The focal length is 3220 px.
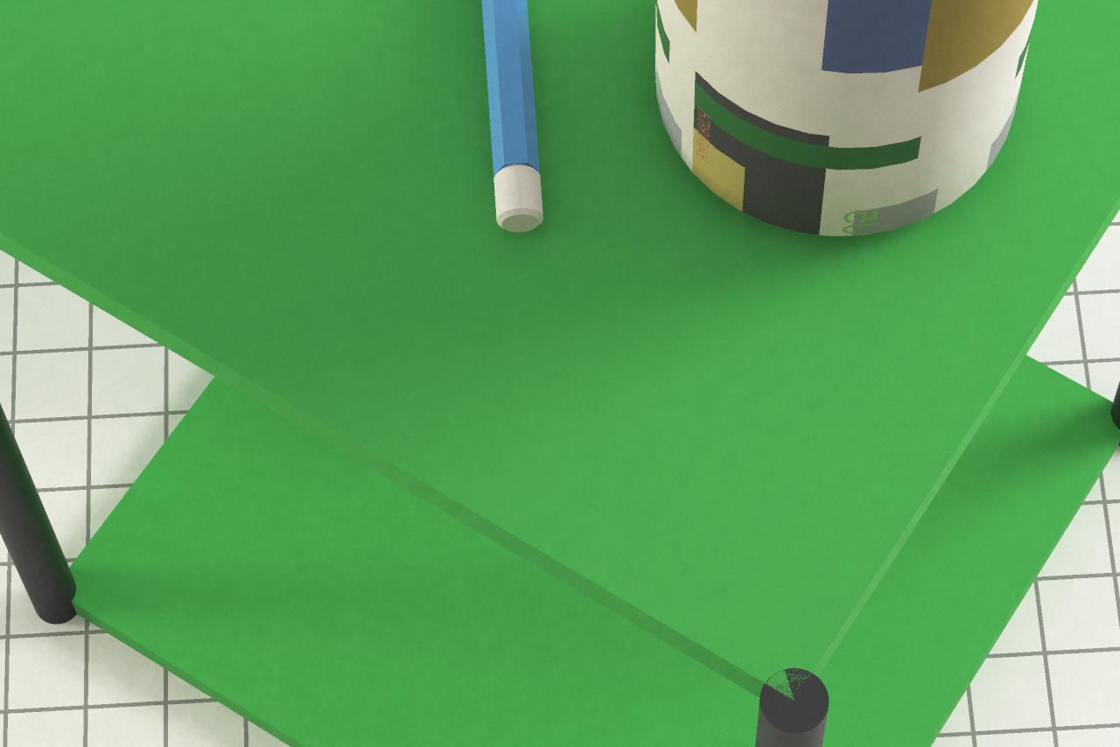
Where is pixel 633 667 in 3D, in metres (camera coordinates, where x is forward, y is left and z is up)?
(0.941, -0.021, -0.086)

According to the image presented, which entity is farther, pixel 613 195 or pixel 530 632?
pixel 530 632

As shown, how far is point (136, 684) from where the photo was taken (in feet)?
3.125

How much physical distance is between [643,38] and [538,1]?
0.085ft

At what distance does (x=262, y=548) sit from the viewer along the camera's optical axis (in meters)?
0.960

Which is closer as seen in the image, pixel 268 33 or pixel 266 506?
pixel 268 33

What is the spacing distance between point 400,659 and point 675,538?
283 millimetres

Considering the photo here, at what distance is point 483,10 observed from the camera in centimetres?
72.5

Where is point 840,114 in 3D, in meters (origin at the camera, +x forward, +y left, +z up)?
(0.650, -0.057, 0.052)

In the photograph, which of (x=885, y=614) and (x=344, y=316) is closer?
(x=344, y=316)

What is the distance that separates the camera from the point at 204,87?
0.724 metres

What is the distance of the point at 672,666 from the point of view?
941 mm

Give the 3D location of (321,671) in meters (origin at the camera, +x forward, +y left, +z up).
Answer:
(0.942, 0.070, -0.087)

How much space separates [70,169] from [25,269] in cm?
30.4

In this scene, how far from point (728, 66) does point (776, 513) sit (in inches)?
3.75

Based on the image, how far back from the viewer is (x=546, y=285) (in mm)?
700

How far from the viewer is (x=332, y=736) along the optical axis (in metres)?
0.934

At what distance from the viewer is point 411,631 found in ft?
3.107

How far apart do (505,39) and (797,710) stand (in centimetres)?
16.6

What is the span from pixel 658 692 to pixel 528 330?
0.265 metres

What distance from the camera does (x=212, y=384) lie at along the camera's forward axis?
983 millimetres
